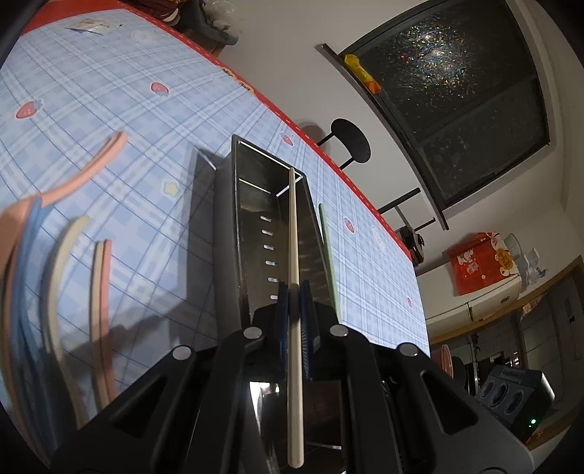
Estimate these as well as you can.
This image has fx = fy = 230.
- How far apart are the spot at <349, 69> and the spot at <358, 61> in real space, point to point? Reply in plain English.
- Straight-line distance, the spot at <349, 69> to the spot at <358, 61>: 8.2 centimeters.
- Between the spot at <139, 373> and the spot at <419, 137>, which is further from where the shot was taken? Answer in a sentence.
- In terms of distance to the camera, between the spot at <419, 137> and the spot at <139, 373> the larger belongs to the spot at <419, 137>.
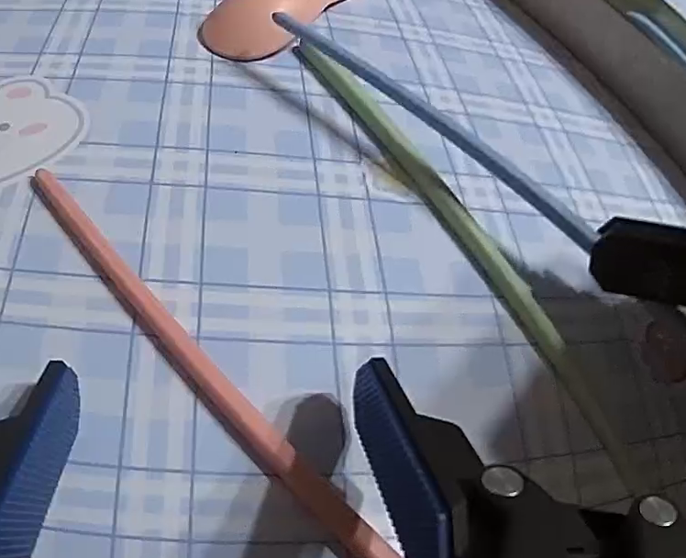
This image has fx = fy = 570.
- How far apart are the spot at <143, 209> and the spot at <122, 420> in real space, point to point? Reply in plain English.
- Straight-line distance, the spot at <143, 209> to the spot at <122, 420>: 6.4 centimeters.
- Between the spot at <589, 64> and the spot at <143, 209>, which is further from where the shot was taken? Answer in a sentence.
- In terms of distance to the camera, between the spot at <143, 209> and the spot at <589, 64> the larger belongs to the spot at <589, 64>.
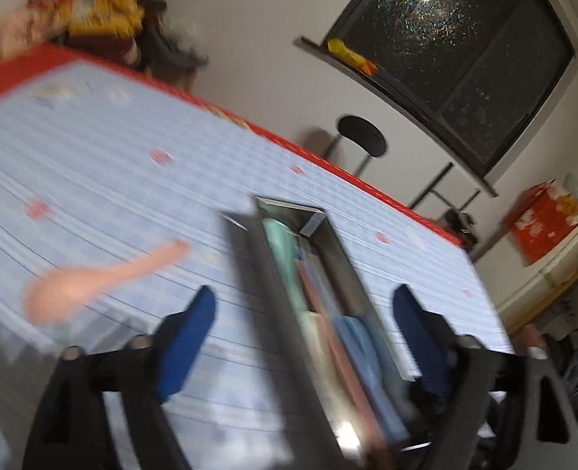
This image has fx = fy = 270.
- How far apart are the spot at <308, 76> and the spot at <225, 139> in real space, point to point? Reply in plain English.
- Straight-line distance, the spot at <308, 76> to the spot at <225, 139>: 85.6 centimeters.
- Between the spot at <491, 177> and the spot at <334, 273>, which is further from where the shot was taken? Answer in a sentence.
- In terms of distance to the camera, between the spot at <334, 273> and the spot at <491, 177> the larger belongs to the spot at <491, 177>.
